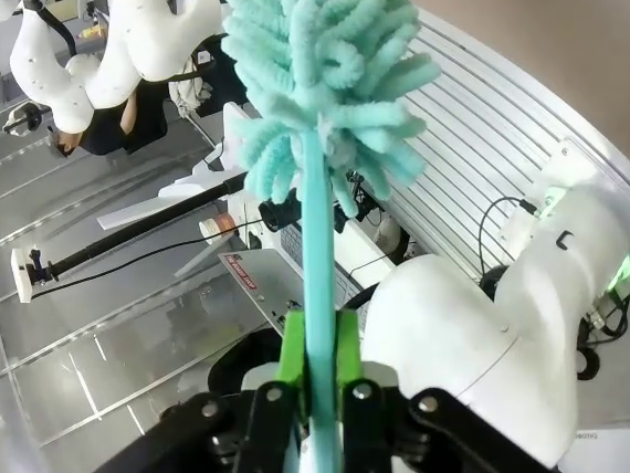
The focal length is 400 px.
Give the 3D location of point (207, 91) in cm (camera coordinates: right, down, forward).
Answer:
(-59.9, -81.3, 207.3)

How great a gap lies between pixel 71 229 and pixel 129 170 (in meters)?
0.88

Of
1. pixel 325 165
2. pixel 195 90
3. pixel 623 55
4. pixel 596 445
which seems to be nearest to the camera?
pixel 325 165

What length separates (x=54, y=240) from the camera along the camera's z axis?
297.0cm

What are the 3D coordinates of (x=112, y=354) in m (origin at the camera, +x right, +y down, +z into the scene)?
(-1.509, 0.875, 2.619)

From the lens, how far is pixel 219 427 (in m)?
0.09

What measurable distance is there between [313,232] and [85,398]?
298.3cm

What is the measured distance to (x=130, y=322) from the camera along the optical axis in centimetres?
281.8

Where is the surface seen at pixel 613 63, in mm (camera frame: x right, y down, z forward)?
(293, -170, 285)

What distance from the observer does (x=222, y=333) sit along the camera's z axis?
3020mm

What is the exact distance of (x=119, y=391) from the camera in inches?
97.43

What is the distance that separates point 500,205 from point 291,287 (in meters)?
0.65

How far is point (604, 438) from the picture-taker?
1276 millimetres

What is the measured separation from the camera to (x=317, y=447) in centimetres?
12.1

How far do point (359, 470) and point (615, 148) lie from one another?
0.57 meters

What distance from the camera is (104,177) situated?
351.1 cm

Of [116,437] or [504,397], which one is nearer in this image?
[504,397]

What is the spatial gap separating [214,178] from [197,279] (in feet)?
7.79

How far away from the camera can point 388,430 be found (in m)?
0.09

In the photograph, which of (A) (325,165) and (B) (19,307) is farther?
(B) (19,307)

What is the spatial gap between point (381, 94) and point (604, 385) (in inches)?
72.22

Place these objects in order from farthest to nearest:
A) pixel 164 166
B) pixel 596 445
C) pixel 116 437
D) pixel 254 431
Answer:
pixel 164 166 > pixel 116 437 > pixel 596 445 > pixel 254 431

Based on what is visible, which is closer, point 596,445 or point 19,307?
point 596,445
